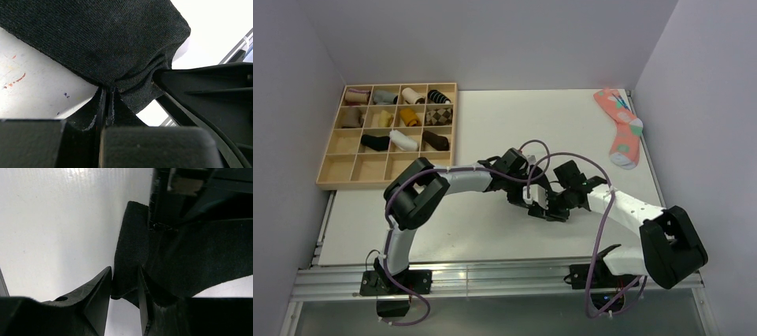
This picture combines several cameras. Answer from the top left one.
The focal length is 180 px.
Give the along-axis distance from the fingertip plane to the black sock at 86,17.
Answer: Measured along the approach axis, the fingertips are short of the black sock at 86,17 by 1.1 centimetres.
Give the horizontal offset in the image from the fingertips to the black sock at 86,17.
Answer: Seen from the wrist camera, the black sock at 86,17 is offset from the fingertips by 1.3 centimetres to the left.
